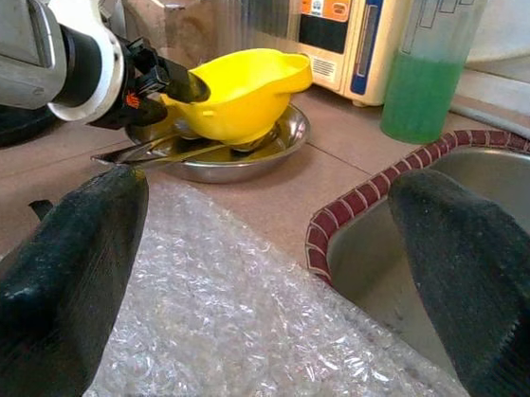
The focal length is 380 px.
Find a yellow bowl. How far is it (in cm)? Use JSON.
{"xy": [253, 88], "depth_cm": 28.4}
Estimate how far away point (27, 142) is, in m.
0.35
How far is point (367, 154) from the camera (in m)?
0.35
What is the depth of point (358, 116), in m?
0.42
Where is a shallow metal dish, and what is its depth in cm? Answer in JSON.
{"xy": [226, 165], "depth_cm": 27.3}
